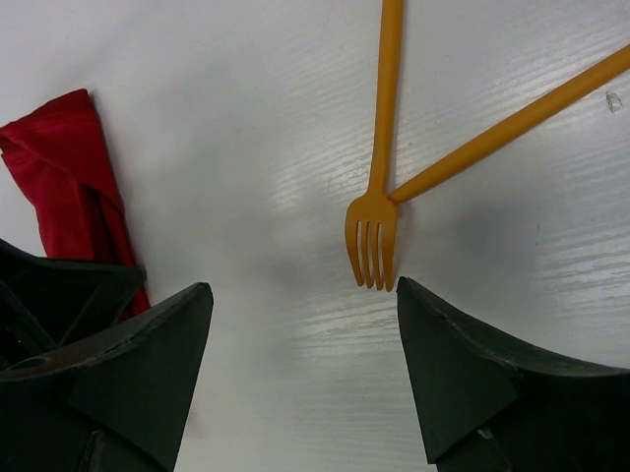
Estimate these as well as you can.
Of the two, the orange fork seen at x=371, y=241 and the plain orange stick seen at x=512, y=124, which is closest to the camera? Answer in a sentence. Checking the orange fork seen at x=371, y=241 against the plain orange stick seen at x=512, y=124, the one with less depth is the plain orange stick.
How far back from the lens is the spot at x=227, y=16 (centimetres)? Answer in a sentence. Seen from the camera, the spot at x=227, y=16 lies at a depth of 19.9 centimetres.
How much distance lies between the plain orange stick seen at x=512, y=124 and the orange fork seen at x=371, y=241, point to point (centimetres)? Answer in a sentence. Going straight from the plain orange stick seen at x=512, y=124 to the orange fork seen at x=371, y=241 covers 7.3 centimetres.
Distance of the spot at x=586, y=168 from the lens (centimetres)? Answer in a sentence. The estimated depth of the spot at x=586, y=168 from the camera is 14.4 centimetres.
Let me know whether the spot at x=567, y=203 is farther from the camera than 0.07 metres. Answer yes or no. yes
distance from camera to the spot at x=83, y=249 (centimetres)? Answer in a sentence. Seen from the camera, the spot at x=83, y=249 lies at a depth of 25.6 centimetres.
